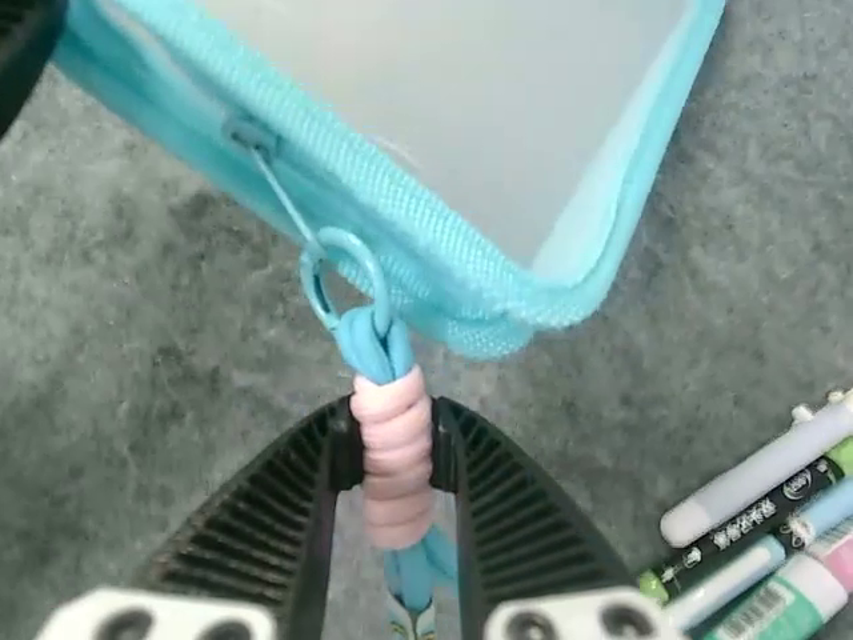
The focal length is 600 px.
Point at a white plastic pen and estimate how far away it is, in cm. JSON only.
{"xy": [775, 463], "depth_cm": 21.8}
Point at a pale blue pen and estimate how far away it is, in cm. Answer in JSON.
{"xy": [765, 556], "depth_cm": 20.9}
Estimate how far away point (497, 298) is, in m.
0.131
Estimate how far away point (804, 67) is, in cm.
25.5
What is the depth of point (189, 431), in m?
0.212
